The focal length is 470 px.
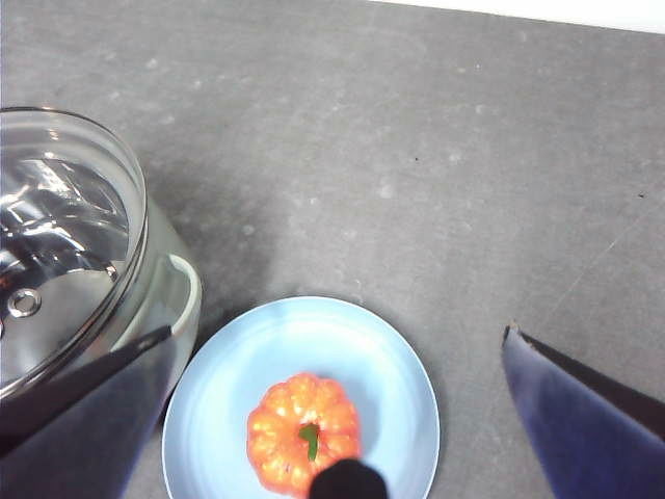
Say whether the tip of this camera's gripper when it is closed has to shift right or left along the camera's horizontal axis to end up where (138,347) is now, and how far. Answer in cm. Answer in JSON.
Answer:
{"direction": "left", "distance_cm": 4.7}

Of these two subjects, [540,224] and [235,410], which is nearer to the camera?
[235,410]

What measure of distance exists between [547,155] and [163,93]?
17.85 inches

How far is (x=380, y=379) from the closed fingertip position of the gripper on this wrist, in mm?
258

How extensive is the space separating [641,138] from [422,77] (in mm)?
252

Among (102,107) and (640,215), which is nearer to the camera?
(640,215)

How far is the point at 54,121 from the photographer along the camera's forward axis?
0.34 meters

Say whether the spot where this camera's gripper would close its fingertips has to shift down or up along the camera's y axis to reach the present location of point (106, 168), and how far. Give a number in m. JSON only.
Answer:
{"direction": "up", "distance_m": 0.081}

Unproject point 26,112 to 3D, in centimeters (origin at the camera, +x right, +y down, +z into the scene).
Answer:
(-22.6, -9.7, 33.7)

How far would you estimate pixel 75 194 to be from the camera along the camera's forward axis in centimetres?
37.0

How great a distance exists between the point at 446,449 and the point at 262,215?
27.1cm

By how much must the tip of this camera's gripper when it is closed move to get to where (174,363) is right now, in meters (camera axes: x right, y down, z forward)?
(-0.044, 0.004, -0.010)

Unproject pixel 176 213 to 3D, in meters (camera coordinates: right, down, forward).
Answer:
(-0.168, -0.035, 0.478)

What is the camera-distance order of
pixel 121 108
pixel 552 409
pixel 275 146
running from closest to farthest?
pixel 552 409 → pixel 275 146 → pixel 121 108

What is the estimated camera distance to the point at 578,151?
502 millimetres

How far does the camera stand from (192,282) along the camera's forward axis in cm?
29.5

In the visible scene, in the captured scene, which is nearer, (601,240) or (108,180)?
(108,180)

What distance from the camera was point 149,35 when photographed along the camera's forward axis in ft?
2.11

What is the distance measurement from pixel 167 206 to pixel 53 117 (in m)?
0.16

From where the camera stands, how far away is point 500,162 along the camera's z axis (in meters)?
0.50

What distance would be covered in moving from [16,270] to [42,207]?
7.0 centimetres

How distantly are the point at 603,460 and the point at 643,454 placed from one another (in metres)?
0.01

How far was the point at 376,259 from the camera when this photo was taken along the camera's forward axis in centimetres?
44.1

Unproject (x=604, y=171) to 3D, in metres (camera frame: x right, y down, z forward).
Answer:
(0.272, -0.080, 0.487)

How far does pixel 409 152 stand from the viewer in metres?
0.51

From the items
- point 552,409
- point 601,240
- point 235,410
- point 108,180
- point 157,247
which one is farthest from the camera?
point 601,240

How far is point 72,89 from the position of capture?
0.59 m
